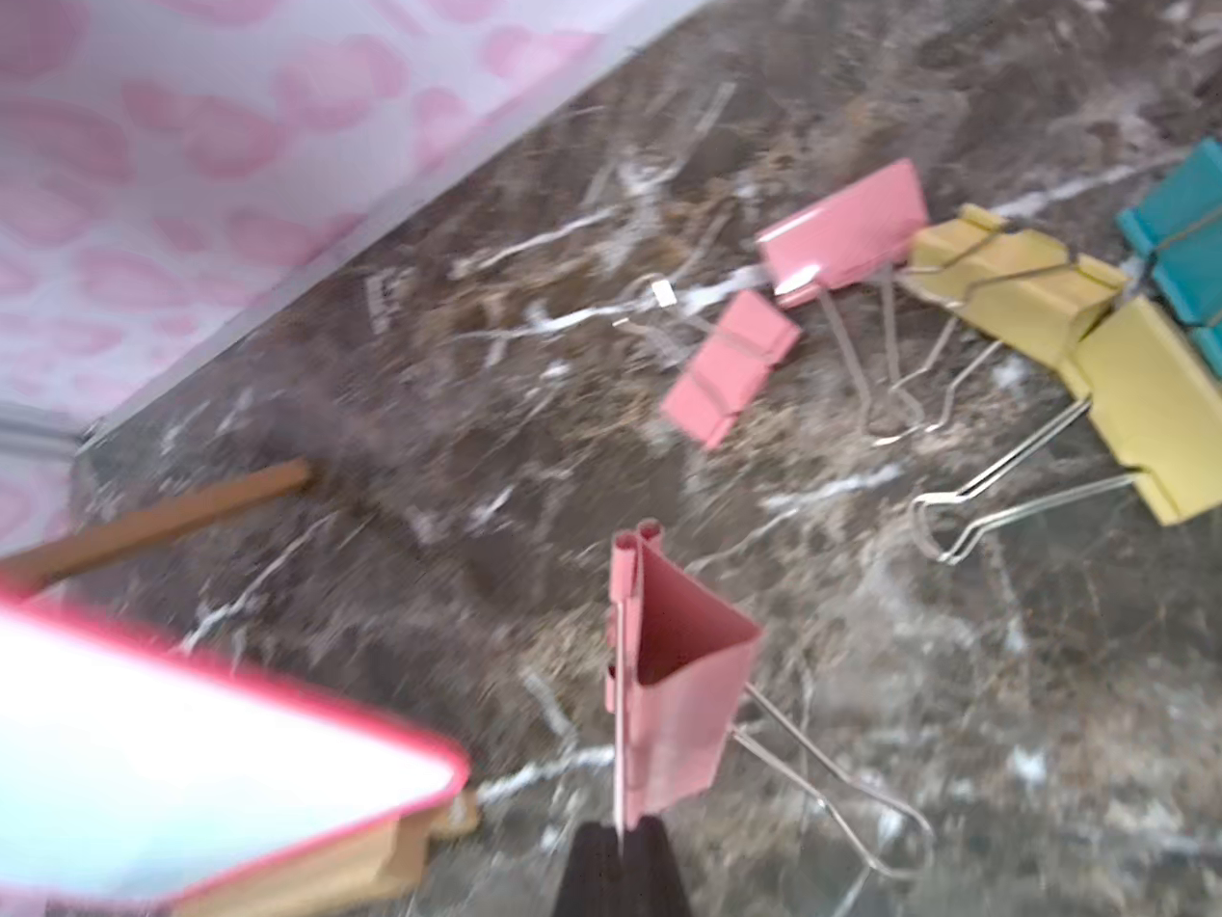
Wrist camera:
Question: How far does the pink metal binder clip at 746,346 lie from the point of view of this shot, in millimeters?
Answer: Approximately 231 mm.

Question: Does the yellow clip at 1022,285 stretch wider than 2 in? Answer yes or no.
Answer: No.

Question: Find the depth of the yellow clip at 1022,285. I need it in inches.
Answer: Depth: 6.9 in.

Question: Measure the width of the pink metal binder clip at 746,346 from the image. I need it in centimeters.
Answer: Something like 2.6 cm.

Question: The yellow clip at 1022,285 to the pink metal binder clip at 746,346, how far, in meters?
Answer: Close to 0.084 m.

